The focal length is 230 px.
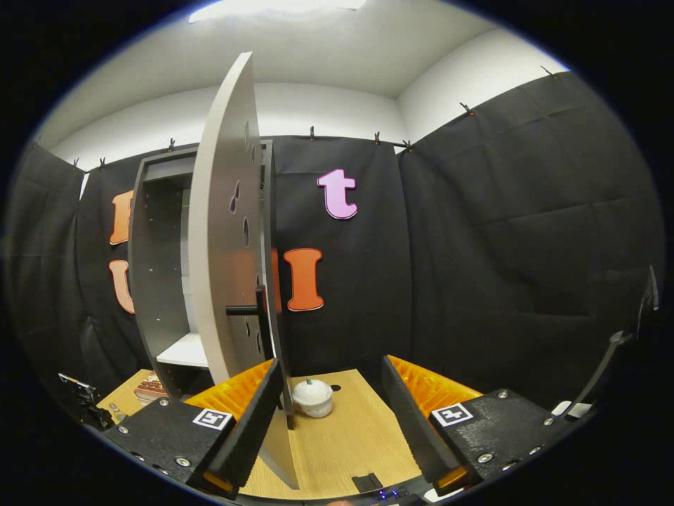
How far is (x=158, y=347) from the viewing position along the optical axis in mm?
380

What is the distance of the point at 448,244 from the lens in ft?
2.66

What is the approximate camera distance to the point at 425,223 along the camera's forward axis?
0.92 metres

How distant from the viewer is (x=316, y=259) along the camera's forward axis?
80.7 cm

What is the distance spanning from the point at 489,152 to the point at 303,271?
841 millimetres

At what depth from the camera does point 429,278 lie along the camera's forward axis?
898 mm

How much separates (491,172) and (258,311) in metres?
0.83

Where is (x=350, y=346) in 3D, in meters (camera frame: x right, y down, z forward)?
(0.059, 0.430, 0.849)

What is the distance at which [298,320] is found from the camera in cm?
78.2

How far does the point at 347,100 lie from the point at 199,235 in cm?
147.8

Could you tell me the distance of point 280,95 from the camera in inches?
38.57

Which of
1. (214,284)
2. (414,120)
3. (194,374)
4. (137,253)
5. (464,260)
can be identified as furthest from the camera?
(414,120)

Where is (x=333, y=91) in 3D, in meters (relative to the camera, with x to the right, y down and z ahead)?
(-0.008, -1.172, 1.097)

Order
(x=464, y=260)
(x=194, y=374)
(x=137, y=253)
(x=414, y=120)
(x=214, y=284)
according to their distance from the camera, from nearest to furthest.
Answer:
(x=214, y=284) → (x=137, y=253) → (x=194, y=374) → (x=464, y=260) → (x=414, y=120)

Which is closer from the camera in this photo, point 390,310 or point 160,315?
point 160,315

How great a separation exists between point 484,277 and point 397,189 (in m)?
0.55

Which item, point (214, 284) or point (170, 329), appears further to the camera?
point (170, 329)

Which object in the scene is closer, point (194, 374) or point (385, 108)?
point (194, 374)

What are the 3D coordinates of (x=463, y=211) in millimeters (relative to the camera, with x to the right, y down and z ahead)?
(472, -178, 735)

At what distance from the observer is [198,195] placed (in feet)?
0.41

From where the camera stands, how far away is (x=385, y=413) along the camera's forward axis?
19.96 inches

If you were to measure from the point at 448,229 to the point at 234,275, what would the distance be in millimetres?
821
